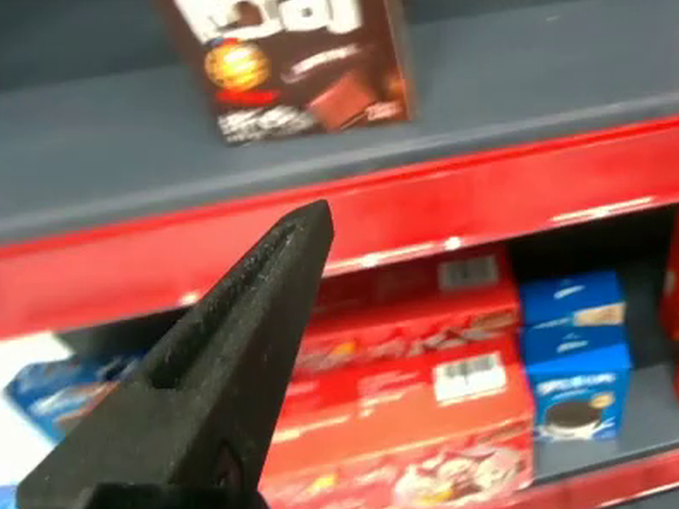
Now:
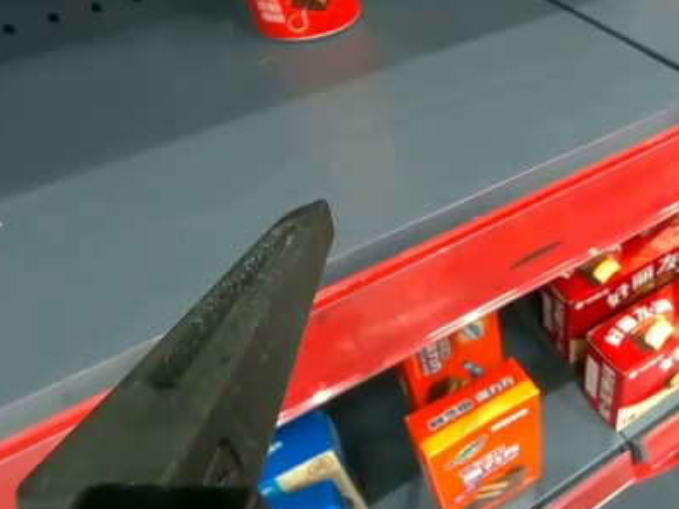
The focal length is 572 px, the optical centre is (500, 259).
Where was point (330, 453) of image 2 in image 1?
[618, 307]
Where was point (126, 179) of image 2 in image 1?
[629, 1]
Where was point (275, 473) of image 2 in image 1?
[572, 309]
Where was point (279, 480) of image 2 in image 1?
[576, 315]
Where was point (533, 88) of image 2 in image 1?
out of view
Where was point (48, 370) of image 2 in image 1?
[637, 95]
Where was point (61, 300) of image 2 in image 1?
[618, 61]
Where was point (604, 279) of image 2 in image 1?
out of view
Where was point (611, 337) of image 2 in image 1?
out of view
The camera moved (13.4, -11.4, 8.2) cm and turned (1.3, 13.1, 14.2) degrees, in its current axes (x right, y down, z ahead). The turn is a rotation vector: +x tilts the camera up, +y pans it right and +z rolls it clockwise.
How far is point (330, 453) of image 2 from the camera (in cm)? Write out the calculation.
Same point in image 1: (618, 307)
Lens distortion: small
Corrected for the turn = (618, 307) rotated by (-1.3, -13.1, -14.2) degrees = (497, 305)
Parallax in x = 497 - 330 = 167 px
Pixels from centre = 497 - 500 = -3 px
Depth = (focal length * move right - pixels from centre * move ahead) / parallax = (572 * 13.4 - (-3) * 8.2) / 167 = (7664.8 - (-24.6)) / 167 = 7689.4 / 167 = 46.0 cm
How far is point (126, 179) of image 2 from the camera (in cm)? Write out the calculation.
Same point in image 1: (629, 1)
Lens distortion: small
Corrected for the turn = (629, 1) rotated by (-1.3, -13.1, -14.2) degrees = (433, 12)
Parallax in x = 433 - 126 = 307 px
Pixels from centre = 433 - 500 = -67 px
Depth = (focal length * move right - pixels from centre * move ahead) / parallax = (572 * 13.4 - (-67) * 8.2) / 307 = (7664.8 - (-549.4)) / 307 = 8214.2 / 307 = 26.8 cm
